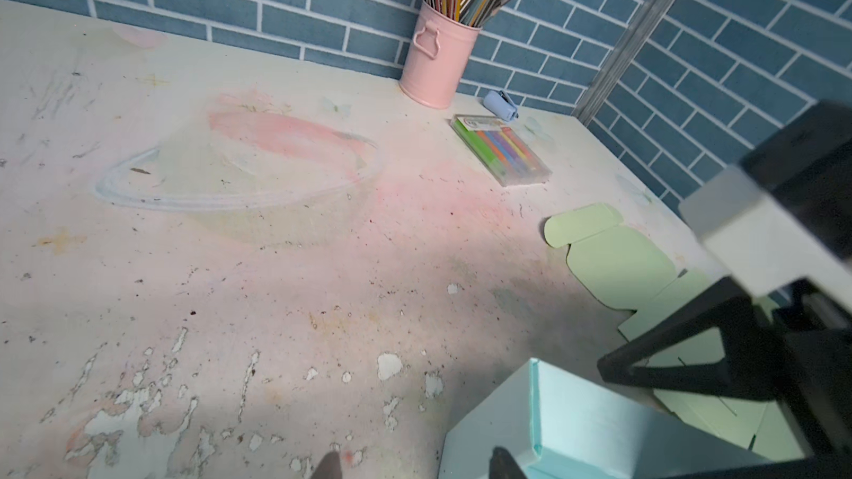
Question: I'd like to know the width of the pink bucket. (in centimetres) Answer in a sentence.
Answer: From the image, the width of the pink bucket is estimated at 8.9cm.

